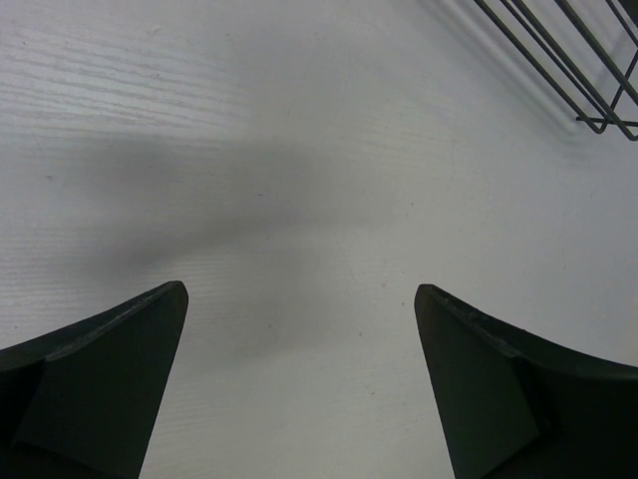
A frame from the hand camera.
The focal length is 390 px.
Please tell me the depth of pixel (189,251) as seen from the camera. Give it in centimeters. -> 21.2 cm.
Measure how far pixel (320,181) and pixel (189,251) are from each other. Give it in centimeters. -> 8.5 cm.
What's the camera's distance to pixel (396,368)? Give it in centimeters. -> 29.7 cm.
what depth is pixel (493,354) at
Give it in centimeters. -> 8.6 cm.
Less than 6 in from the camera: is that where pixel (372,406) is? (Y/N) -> N.
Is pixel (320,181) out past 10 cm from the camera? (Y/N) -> Y.
